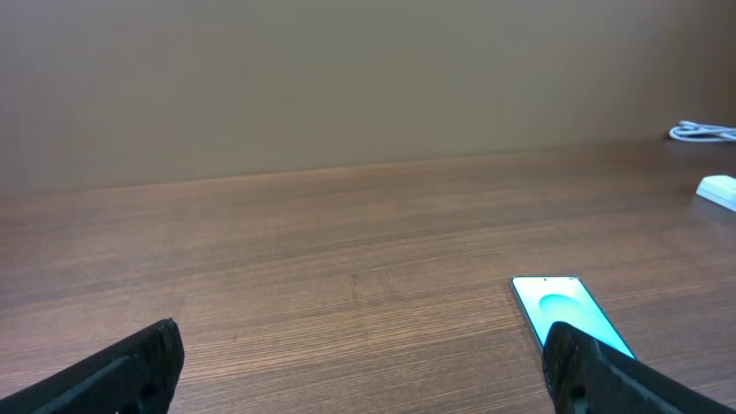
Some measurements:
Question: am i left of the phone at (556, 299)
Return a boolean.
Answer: true

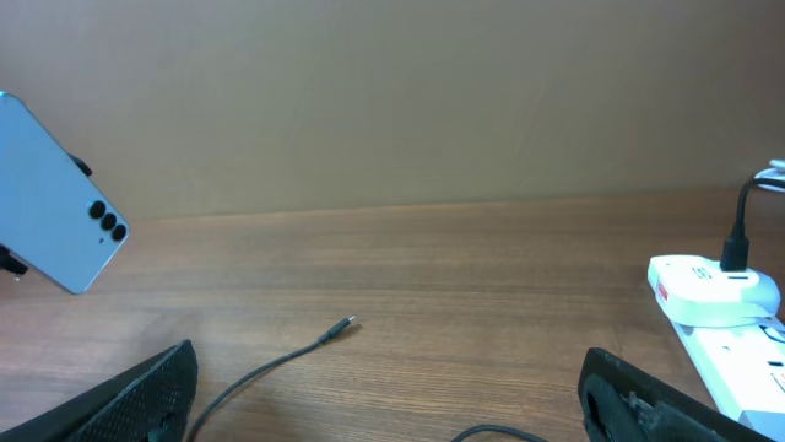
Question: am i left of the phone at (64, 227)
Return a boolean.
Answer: false

